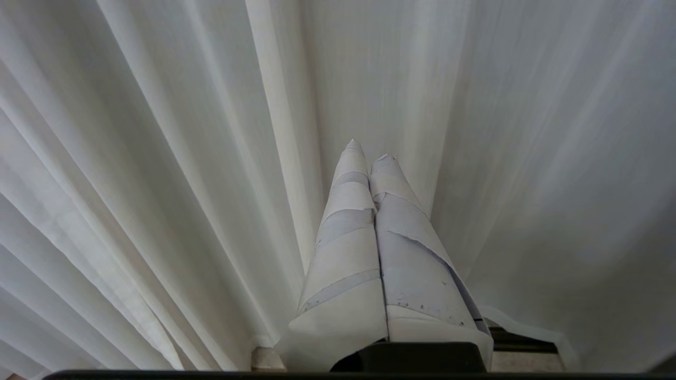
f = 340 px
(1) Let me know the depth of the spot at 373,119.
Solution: Approximately 54.0 centimetres.
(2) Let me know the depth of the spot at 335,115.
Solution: Approximately 53.5 centimetres.
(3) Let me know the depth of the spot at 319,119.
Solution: Approximately 53.5 centimetres.
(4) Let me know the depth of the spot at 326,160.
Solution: Approximately 57.7 centimetres.
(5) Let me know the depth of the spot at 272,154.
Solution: Approximately 58.3 centimetres.
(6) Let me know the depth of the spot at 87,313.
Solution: Approximately 68.1 centimetres.
